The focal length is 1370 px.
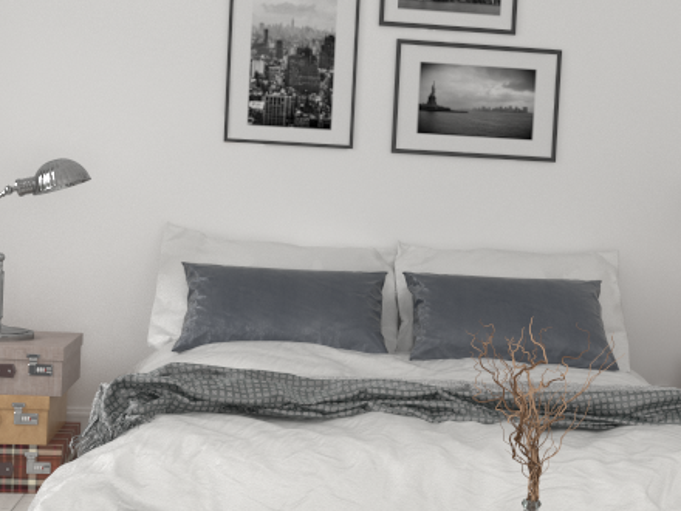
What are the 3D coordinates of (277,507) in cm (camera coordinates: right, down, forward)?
(-16, 65, 359)

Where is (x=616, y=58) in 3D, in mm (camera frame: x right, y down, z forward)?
(1210, -865, 5946)

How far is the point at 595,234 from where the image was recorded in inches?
235

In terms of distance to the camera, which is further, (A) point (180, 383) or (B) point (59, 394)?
(B) point (59, 394)

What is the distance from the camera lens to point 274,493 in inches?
142

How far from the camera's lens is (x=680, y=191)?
5991mm

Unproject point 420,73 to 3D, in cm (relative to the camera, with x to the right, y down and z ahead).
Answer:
(34, -78, 590)

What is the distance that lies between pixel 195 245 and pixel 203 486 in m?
2.18

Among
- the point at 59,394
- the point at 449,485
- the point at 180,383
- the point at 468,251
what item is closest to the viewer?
the point at 449,485

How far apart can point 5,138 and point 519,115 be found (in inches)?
85.2

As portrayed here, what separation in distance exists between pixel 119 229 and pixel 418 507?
264cm

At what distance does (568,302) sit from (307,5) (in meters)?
1.69

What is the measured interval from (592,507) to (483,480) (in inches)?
11.7

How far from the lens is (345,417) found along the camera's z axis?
161 inches

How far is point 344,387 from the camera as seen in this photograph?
426cm

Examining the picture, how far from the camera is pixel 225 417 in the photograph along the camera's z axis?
396 centimetres

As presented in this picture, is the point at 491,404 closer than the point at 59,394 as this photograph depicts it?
Yes

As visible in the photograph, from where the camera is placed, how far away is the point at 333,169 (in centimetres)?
591

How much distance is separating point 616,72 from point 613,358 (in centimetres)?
138

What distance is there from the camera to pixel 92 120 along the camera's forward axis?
19.2 ft

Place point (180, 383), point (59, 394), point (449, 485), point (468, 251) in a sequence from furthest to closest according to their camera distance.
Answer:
point (468, 251) > point (59, 394) > point (180, 383) > point (449, 485)

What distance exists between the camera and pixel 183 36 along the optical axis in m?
5.85
